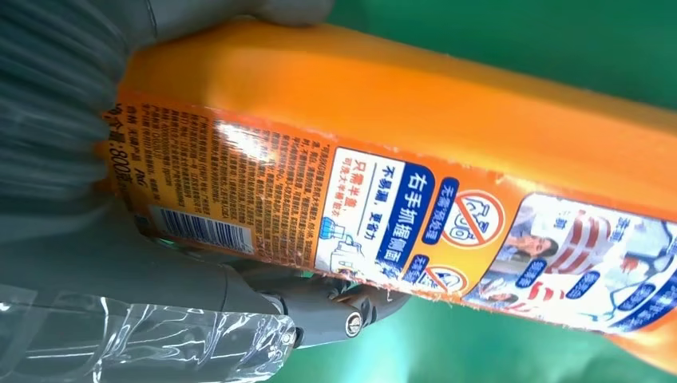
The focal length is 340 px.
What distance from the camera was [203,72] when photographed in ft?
0.266

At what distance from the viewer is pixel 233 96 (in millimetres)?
81

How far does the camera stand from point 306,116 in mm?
81
